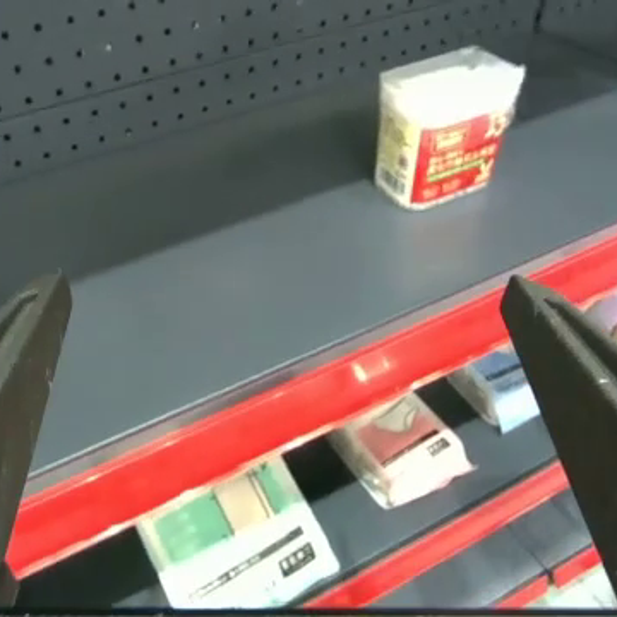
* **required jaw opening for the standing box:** 8.0 centimetres.
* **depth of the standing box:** 34.5 centimetres.
